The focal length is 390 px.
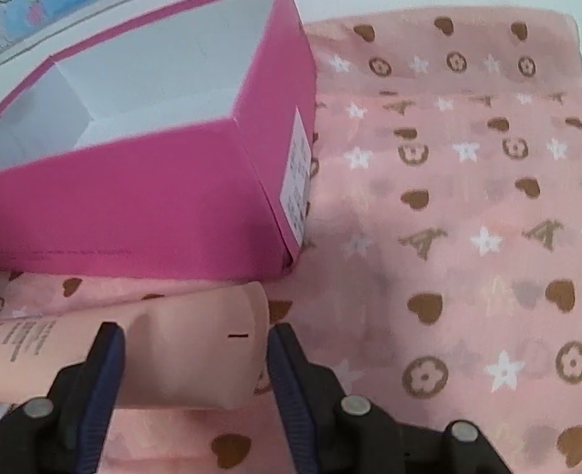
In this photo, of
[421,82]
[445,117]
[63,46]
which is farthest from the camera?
[63,46]

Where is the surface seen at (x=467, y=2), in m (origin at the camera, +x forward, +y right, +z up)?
(0.300, 0.189, 0.221)

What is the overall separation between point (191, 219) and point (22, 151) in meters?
0.28

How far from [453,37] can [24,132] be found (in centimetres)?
44.4

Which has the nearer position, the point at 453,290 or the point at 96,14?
the point at 453,290

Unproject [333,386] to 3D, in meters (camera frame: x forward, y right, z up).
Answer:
(0.090, 0.012, -0.036)

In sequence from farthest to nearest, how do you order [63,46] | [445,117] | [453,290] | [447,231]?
[63,46]
[445,117]
[447,231]
[453,290]

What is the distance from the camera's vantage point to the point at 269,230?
18.5cm

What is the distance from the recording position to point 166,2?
341 mm

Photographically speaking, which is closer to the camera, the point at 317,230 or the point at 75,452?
the point at 75,452

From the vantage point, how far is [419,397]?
0.503ft

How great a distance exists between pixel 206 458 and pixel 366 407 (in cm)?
10.7

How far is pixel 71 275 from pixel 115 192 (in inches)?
4.92

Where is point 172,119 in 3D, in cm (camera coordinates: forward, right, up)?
(37.0, -11.7, 12.1)

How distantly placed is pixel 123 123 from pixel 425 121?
321 millimetres

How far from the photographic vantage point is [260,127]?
6.52 inches

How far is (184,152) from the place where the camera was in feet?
0.50

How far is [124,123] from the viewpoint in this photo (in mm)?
397

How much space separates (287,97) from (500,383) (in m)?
0.19

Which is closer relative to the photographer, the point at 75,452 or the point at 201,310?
the point at 75,452

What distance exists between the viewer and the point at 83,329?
12.5cm

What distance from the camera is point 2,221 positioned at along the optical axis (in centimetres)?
21.3

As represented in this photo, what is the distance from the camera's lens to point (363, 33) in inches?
12.57
